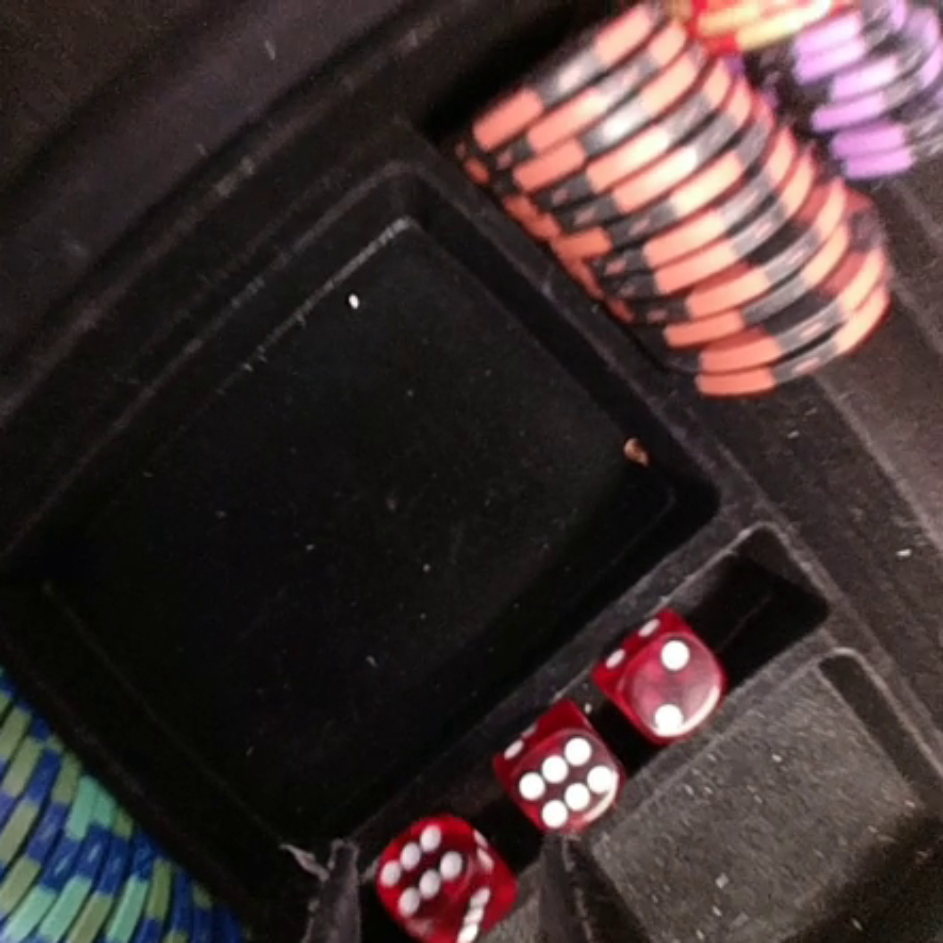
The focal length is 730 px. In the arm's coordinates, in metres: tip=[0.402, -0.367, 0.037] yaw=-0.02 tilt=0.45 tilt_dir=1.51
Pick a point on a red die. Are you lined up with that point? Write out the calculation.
Red die: at (443, 895)
Spot straight below the gripper: (448, 847)
Gap right in the image ≈ -0.001 m
Gap up in the image ≈ -0.007 m
Image right, in the arm's axes = (cos(yaw), sin(yaw)) = (cos(-0.02), sin(-0.02)) = (1.000, -0.020)
Image up, in the arm's axes = (-sin(yaw), cos(yaw)) = (0.020, 1.000)
Move = gap right × image right + gap up × image up = -0.001 × (1.000, -0.020) + (-0.007) × (0.020, 1.000) = (-0.001, -0.007) m
New position = tip + move = (0.402, -0.367) + (-0.001, -0.007) = (0.401, -0.374) m
Distance to move = √((-0.001)² + (-0.007)²) = 0.007 m
Lined up (within 0.02 m)? 0.007 < 0.02, so yes
